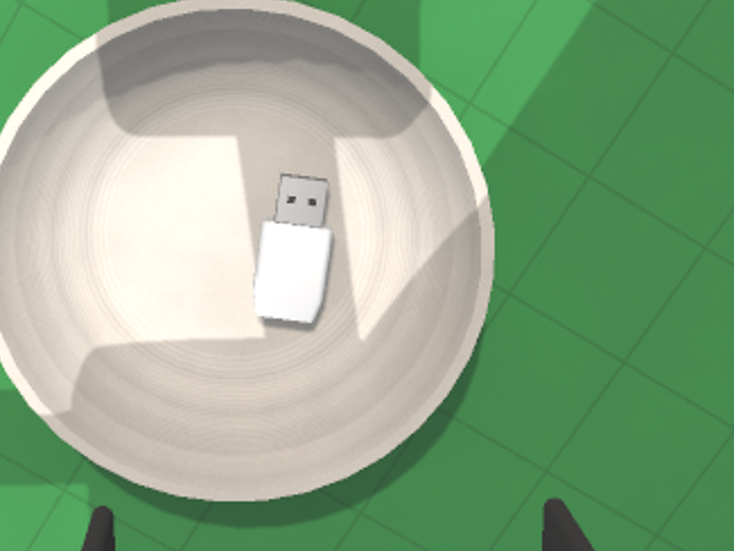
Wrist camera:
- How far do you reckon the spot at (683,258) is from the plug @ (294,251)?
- 10.3 cm
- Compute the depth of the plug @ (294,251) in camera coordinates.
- 26.4 cm
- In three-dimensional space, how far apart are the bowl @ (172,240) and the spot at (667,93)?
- 13.2 cm
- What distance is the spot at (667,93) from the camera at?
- 27.6 cm
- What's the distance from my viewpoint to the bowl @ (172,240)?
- 26.7 cm
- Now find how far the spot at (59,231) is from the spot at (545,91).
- 12.9 cm
